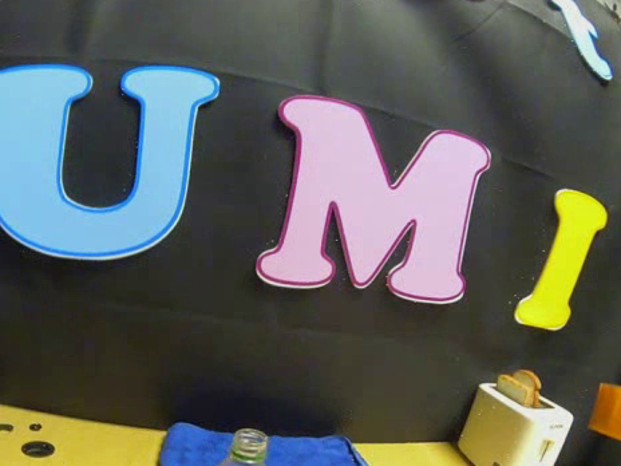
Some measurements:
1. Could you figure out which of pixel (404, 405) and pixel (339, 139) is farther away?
pixel (404, 405)
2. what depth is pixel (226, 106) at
0.568 metres
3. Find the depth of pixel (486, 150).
0.684 metres
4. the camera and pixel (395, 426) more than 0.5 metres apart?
yes
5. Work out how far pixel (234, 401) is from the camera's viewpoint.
0.631 metres
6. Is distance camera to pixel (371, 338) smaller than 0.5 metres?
no
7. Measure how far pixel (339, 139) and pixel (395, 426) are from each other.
0.567 metres
